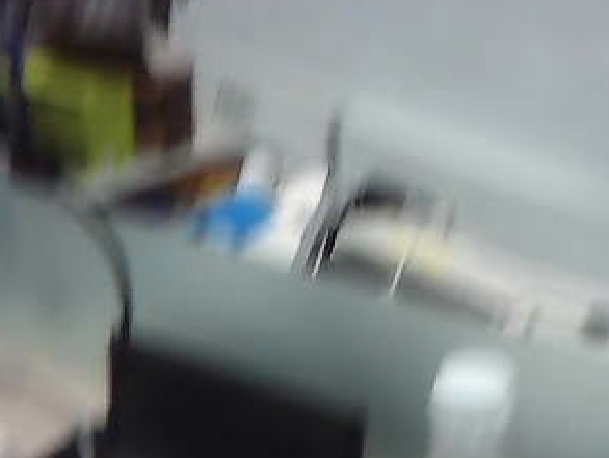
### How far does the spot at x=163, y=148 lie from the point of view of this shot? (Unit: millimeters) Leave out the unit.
1137

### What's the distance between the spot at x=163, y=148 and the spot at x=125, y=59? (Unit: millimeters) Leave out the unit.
110

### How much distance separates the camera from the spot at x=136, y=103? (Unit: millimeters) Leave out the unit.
1087

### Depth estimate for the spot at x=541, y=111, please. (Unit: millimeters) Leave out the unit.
690

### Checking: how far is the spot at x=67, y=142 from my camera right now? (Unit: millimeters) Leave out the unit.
1055

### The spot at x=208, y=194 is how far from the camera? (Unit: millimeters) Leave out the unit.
1135

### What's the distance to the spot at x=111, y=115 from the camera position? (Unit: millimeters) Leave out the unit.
1063

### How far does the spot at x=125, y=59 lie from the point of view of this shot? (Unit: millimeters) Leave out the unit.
1081

